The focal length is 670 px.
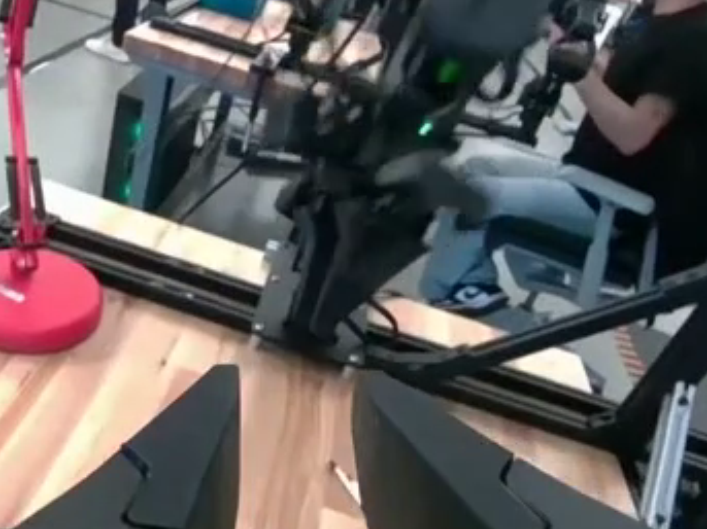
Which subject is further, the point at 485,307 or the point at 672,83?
the point at 485,307

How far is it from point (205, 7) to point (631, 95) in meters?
1.24

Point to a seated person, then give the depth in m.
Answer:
(648, 85), 1.921 m

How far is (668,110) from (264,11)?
3.795 feet

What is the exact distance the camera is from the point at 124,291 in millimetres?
718

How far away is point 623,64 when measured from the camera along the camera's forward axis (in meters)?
1.93

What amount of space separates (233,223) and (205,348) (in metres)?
1.89

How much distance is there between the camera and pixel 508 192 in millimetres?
2190

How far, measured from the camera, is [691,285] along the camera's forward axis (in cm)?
67.7

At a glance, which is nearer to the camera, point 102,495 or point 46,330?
point 102,495

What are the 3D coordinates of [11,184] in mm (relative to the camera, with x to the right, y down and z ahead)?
(-334, -80, 609)

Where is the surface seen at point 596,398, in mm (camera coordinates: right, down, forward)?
(271, 154, 808)

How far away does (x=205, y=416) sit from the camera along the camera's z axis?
0.270 ft

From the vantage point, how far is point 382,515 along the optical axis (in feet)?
0.30

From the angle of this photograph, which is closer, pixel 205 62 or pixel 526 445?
pixel 526 445

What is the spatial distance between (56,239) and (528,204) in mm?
1673

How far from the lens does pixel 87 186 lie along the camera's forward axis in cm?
255.6

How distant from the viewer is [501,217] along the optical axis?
2.22m
